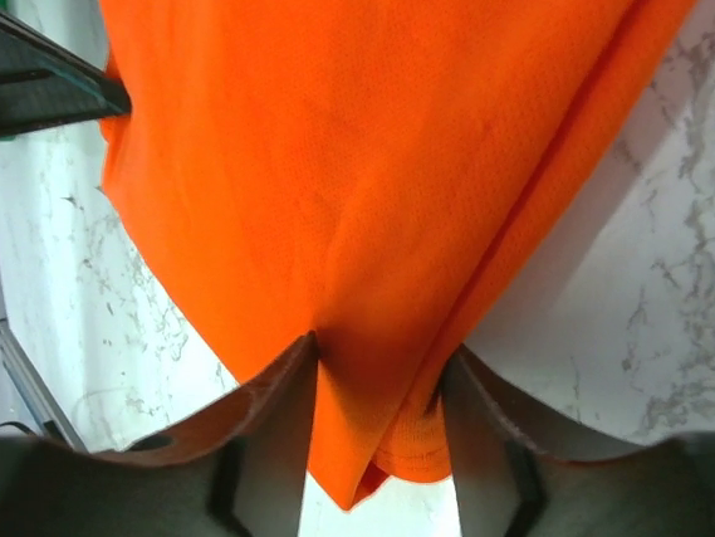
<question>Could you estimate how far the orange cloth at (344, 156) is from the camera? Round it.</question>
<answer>Depth: 15cm.</answer>
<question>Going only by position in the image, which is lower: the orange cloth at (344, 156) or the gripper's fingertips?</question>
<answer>In the image, the gripper's fingertips appear lower than the orange cloth at (344, 156).</answer>
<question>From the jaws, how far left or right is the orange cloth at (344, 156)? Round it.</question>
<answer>Approximately 1cm to the left.</answer>
